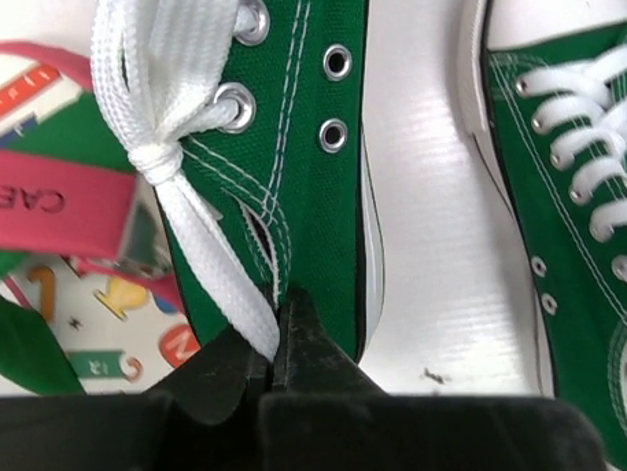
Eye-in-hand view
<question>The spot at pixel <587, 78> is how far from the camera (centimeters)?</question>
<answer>22.8</answer>
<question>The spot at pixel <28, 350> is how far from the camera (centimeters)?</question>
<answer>23.0</answer>
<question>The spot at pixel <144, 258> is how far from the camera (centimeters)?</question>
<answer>21.9</answer>
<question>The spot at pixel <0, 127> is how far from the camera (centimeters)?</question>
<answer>25.6</answer>
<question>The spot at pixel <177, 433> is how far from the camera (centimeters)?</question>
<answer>4.1</answer>
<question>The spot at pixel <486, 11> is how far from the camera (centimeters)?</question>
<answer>24.7</answer>
